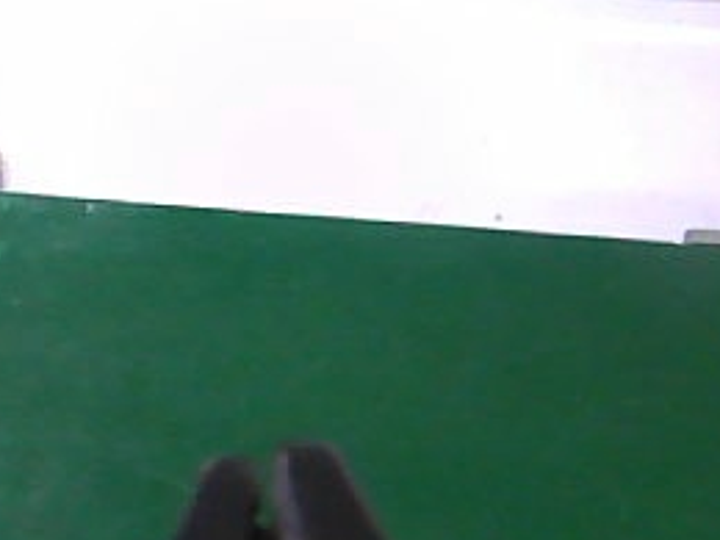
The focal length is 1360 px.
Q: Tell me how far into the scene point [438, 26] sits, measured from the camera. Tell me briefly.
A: It's about 514 millimeters away.
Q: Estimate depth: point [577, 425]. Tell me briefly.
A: It's about 337 millimeters away.
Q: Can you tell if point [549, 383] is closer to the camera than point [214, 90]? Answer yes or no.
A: yes
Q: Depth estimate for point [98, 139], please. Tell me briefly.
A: Somewhere near 484 millimeters.
